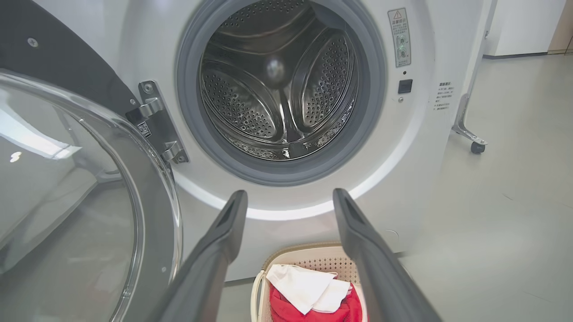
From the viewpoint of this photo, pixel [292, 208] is 17.7 inches away.
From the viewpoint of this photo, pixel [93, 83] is 8.4 inches away.
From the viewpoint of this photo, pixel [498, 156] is 34.6 inches away.
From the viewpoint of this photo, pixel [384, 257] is 2.5 inches away.
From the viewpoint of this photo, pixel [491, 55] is 96.3 inches away.
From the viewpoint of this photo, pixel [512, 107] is 49.2 inches away.
